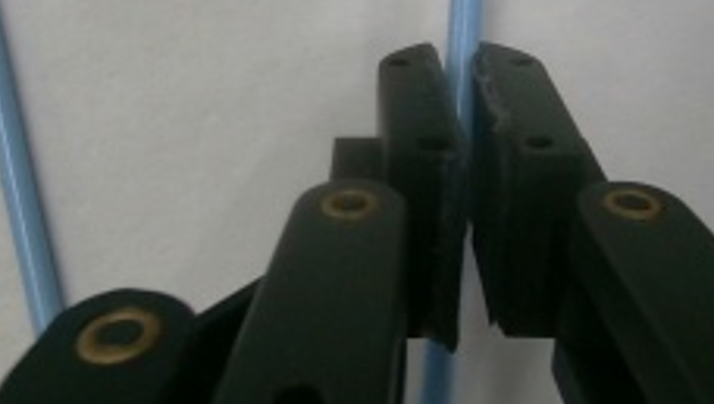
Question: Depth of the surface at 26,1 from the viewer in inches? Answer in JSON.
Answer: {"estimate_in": 4.8}

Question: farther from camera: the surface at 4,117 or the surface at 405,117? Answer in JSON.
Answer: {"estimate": "surface at 4,117"}

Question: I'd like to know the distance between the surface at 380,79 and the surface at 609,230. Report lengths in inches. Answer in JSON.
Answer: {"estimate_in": 1.9}

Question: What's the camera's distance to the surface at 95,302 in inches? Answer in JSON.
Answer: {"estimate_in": 2.7}

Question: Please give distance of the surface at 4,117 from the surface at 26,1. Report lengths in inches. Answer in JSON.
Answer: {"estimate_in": 0.8}

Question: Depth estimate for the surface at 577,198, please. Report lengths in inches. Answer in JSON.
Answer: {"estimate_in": 3.1}

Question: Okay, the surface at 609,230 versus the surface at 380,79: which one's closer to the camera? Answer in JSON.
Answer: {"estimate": "surface at 609,230"}

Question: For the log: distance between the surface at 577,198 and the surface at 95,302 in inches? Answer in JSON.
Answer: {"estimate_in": 2.1}

